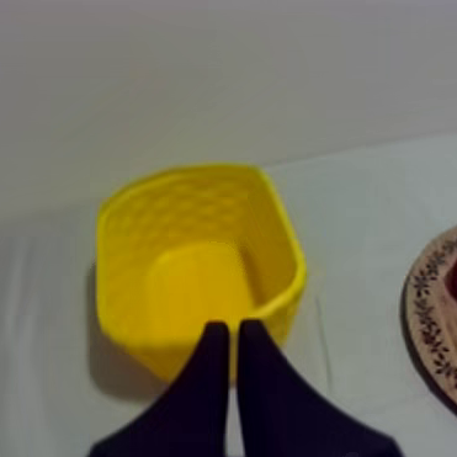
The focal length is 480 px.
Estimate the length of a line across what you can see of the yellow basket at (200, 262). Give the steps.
Real size: about 19.2 cm
Edge pixels: (98, 299), (294, 233)
Apparent size = sqrt((294 - 98)^2 + (299 - 233)^2) = 207 px
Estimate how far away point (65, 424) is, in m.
0.450
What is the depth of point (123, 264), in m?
0.535
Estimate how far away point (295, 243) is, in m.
0.438
